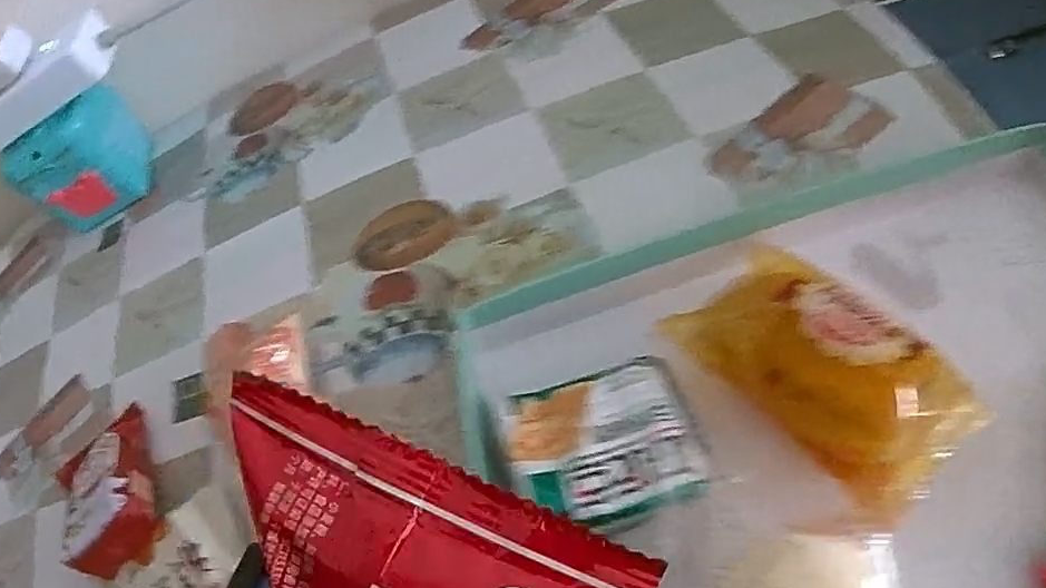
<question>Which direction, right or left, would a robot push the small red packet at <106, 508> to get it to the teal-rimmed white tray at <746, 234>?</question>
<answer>right</answer>
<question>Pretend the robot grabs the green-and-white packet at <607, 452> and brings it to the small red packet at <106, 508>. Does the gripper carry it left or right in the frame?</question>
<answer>left</answer>
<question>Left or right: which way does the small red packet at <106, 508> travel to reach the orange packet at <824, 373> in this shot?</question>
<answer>right</answer>
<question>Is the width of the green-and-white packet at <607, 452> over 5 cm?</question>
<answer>yes</answer>
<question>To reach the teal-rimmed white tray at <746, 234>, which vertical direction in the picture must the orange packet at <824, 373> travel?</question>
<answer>up</answer>
